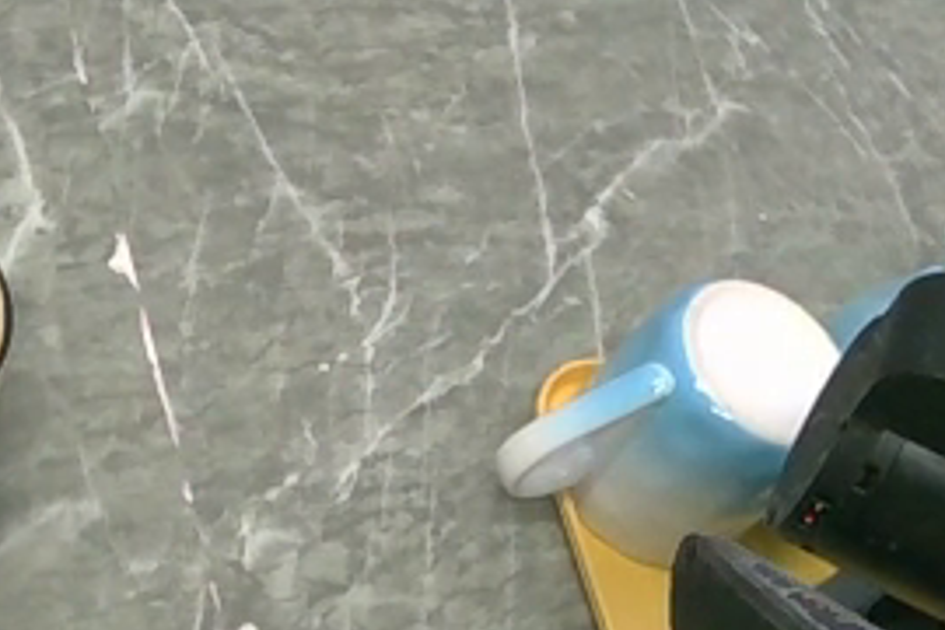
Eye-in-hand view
Input: I want a half-size crop that excludes the pale mug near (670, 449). Which half do I discard, left or right?
Output: right
Input: If the robot turns its camera a little to the left, does the yellow tray near (624, 589) move toward the middle of the view?
Output: no
